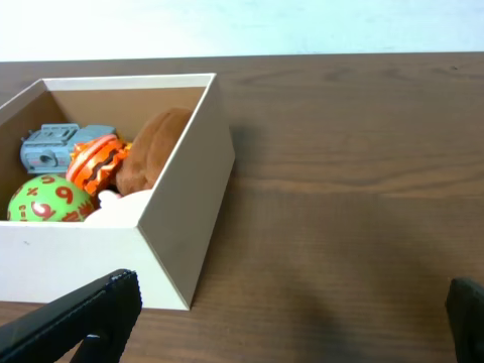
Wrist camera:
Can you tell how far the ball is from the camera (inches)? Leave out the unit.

10.4

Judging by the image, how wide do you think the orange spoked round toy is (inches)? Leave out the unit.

1.6

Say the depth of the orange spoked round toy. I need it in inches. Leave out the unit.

10.6

